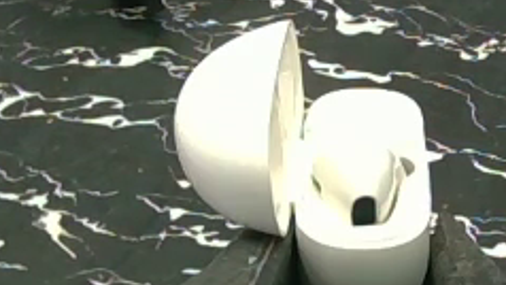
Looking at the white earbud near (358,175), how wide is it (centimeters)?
1.4 cm
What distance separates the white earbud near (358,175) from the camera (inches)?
5.0 in
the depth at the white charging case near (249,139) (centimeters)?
11.7 cm
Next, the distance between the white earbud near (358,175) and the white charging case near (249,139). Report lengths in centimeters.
2.0 cm
